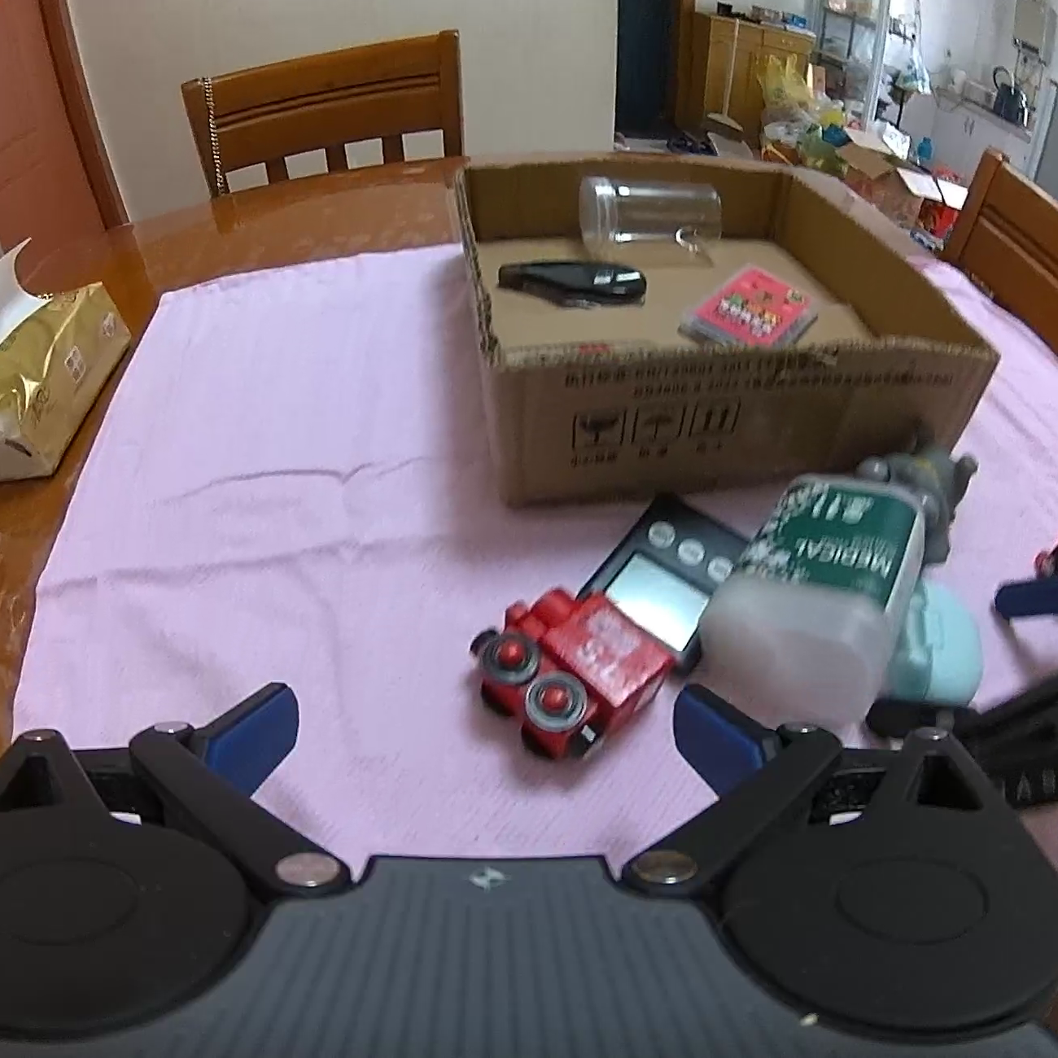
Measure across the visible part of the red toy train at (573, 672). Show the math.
Real span ≈ 5.3 cm
Edges: (510, 607), (622, 724)
Span in the image = √((622 - 510)² + (724 - 607)²) = 162 px
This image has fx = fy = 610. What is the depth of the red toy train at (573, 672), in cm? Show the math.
Depth = focal length · real span / span in the image = 610 · 5.3 / 162 = 20.0 cm
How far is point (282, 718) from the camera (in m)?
0.13
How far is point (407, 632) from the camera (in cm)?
22.4
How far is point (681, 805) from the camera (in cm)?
18.1
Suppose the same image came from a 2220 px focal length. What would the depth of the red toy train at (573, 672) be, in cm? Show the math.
Depth = focal length · real span / span in the image = 2220 · 5.3 / 162 = 72.6 cm
